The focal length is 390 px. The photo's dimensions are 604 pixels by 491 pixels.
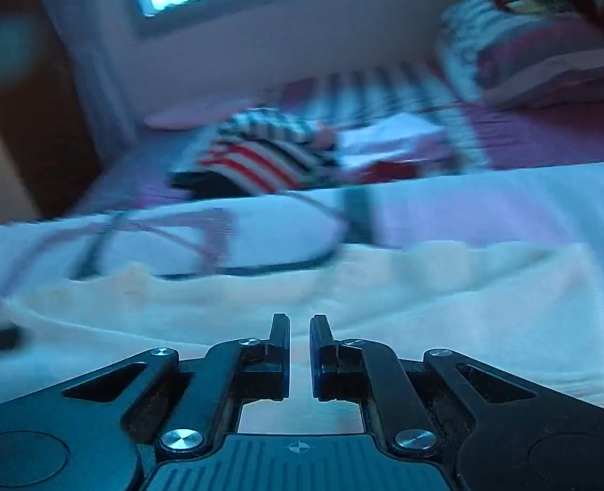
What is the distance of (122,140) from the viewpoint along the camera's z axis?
68.57 inches

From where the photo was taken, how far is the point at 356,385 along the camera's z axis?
0.300ft

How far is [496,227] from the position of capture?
222 millimetres

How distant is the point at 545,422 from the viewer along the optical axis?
0.183 ft

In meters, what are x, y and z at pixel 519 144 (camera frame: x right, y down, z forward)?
(0.500, -0.227, 0.801)

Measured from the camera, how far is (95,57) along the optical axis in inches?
60.20

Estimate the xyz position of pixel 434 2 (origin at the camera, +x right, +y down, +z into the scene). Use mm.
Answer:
(539, -973, 1329)

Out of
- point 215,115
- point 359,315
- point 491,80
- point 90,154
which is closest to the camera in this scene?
point 359,315

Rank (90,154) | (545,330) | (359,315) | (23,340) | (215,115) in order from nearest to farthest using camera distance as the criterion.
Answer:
(545,330), (359,315), (23,340), (215,115), (90,154)

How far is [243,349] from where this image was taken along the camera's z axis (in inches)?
3.74

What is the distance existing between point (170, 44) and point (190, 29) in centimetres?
12.0

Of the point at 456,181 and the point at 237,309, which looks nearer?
the point at 237,309

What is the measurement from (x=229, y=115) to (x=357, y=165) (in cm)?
77.8

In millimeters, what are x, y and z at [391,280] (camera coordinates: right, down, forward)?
(47, 19, 208)

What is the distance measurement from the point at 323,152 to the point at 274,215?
50.5cm

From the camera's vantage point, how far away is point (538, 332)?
6.22 inches

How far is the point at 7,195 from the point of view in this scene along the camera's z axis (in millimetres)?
2023

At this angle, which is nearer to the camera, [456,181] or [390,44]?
[456,181]

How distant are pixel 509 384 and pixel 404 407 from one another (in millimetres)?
26

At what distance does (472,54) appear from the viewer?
1009mm

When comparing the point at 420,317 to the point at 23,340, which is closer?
the point at 420,317

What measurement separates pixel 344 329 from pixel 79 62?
6.275ft

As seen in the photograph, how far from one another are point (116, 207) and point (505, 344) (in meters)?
1.078
